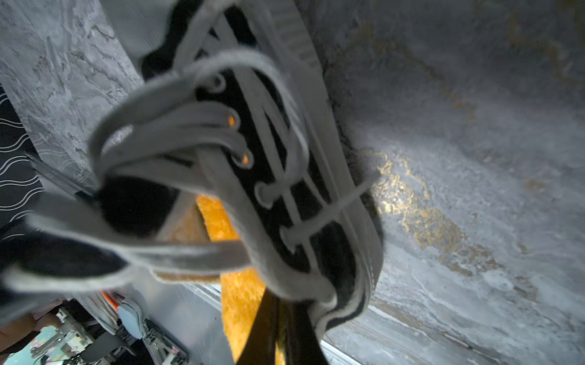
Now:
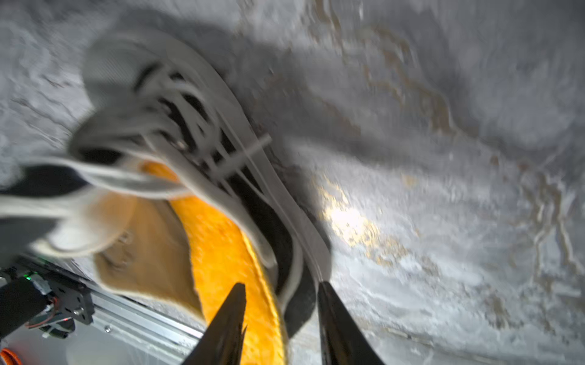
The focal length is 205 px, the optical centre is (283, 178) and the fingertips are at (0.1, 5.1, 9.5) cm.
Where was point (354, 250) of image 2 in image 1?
[424, 251]
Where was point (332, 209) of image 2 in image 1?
[406, 203]
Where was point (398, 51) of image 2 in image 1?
out of view
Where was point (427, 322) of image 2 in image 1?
[499, 340]
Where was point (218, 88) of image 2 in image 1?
[296, 41]
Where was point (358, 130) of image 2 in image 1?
[471, 110]
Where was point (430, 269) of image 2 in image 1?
[525, 290]
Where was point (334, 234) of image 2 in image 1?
[401, 231]
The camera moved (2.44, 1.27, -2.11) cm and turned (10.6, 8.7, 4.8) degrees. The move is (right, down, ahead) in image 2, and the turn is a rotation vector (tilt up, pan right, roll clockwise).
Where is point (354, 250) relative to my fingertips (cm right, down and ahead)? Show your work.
In image 1: (424, 251)
Lens distortion: small
Without the rotation = (424, 251) rotated by (-10.6, -8.7, -4.8) degrees = (398, 277)
Disparity in x = 398 - 354 = 44 px
Pixels from centre = 398 - 283 = 115 px
Depth = (focal length * move right - pixels from centre * move ahead) / disparity = (205 * 2.44 - 115 * (-2.11)) / 44 = (500.2 - (-242.65)) / 44 = 742.85 / 44 = 16.9 cm
Right of the camera: about 5.9 cm
Down from the camera: about 5.5 cm
From the fingertips = (right, down, depth) - fingertips = (5.9, 5.5, 16.9) - (0.1, 5.1, 9.5) = (5.8, 0.4, 7.4) cm
Would the fingertips close on that exact spot? no
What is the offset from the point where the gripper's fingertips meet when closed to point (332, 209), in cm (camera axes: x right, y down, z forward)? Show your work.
In image 1: (406, 203)
Lens distortion: small
Without the rotation = (406, 203) rotated by (-10.6, -8.7, -4.8) degrees = (373, 230)
Disparity in x = 373 - 332 = 41 px
Pixels from centre = 373 - 283 = 90 px
Depth = (focal length * move right - pixels from centre * move ahead) / disparity = (205 * 2.44 - 90 * (-2.11)) / 41 = (500.2 - (-189.9)) / 41 = 690.1 / 41 = 16.8 cm
Right of the camera: about 4.0 cm
Down from the camera: about 2.3 cm
From the fingertips = (right, down, depth) - fingertips = (4.0, 2.3, 16.8) - (0.1, 5.1, 9.5) = (3.9, -2.8, 7.3) cm
Would the fingertips close on that exact spot? no
